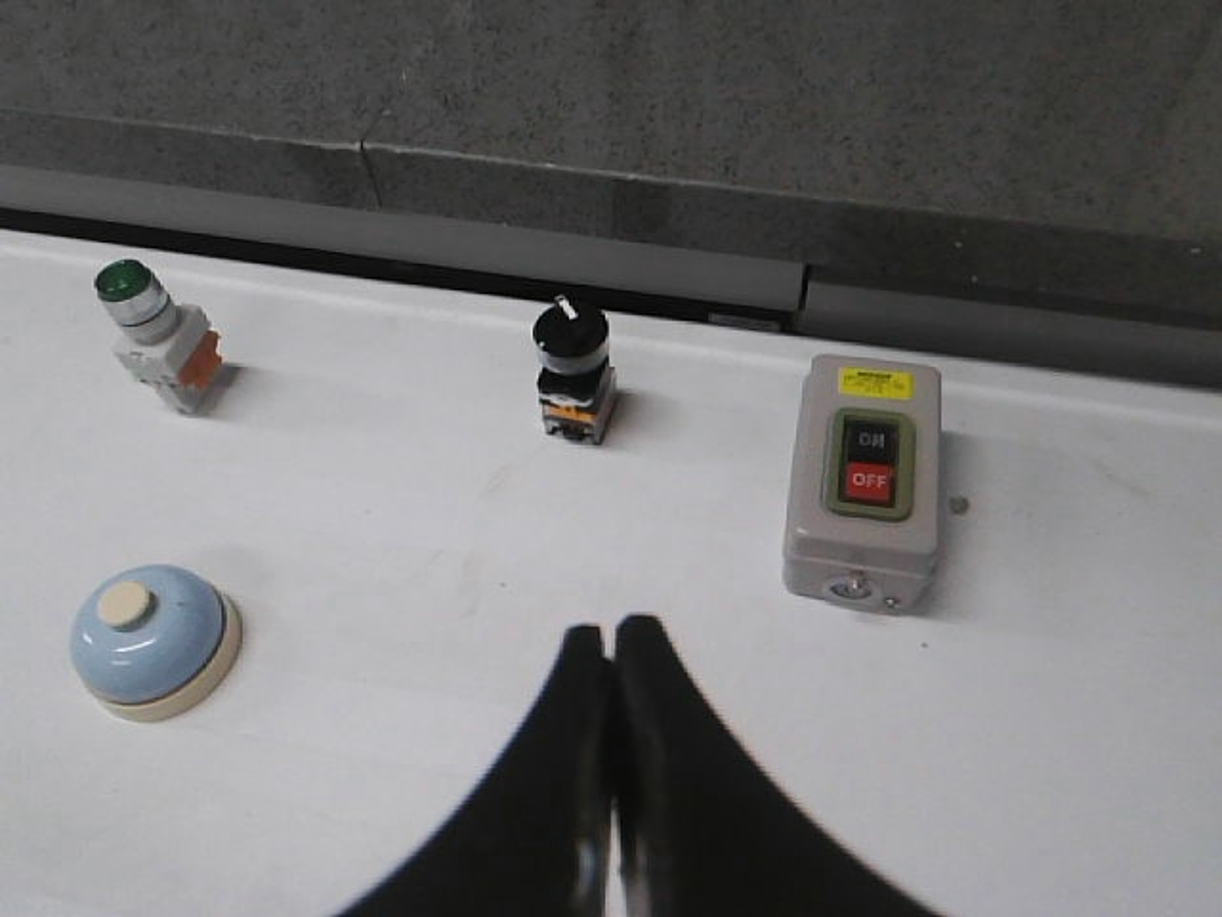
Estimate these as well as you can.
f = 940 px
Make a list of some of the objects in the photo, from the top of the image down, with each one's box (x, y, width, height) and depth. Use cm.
1. green push button: [94, 260, 59, 42], 43.3 cm
2. black rotary switch: [533, 296, 82, 147], 43.5 cm
3. gray switch box: [783, 355, 158, 256], 37.2 cm
4. blue round button: [71, 565, 154, 140], 37.2 cm

